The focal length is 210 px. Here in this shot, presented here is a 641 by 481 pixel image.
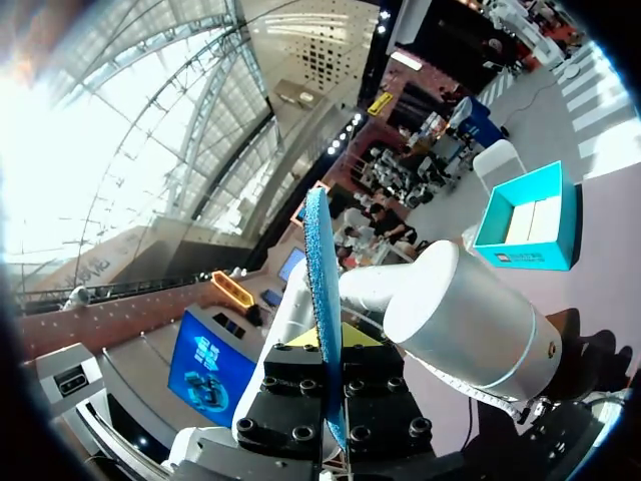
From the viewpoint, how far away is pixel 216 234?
5.374m

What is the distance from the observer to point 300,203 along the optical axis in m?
7.123

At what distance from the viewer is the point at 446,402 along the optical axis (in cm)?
46.2

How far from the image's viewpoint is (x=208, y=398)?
1038 millimetres

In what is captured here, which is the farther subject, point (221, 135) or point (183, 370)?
point (221, 135)

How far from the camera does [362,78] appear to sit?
4.649 metres

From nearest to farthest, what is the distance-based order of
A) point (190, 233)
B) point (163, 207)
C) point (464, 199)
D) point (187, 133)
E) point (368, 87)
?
point (464, 199) → point (187, 133) → point (163, 207) → point (190, 233) → point (368, 87)

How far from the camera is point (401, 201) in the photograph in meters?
5.154

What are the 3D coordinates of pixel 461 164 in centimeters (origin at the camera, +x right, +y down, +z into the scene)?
(244.5, -157.9, 333.0)

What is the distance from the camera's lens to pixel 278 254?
722.6cm

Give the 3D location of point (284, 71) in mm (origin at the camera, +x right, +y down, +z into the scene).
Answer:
(-1372, -4833, 4226)

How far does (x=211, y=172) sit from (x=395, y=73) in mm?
5795

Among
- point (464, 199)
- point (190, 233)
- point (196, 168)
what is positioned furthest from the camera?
point (190, 233)

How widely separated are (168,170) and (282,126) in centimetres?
362.6

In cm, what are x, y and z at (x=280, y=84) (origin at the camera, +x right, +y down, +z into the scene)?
(-156.3, -471.5, 467.5)

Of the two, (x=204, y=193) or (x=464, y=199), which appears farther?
(x=204, y=193)

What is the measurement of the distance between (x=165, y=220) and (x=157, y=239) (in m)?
0.478

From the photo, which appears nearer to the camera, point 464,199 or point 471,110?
point 471,110

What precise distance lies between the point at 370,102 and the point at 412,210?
12.015 ft

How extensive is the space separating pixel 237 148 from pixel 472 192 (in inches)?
216.05

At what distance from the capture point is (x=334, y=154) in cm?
649.1

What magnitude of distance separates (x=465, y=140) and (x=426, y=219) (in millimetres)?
1836

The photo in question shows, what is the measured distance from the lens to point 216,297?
13.849 ft
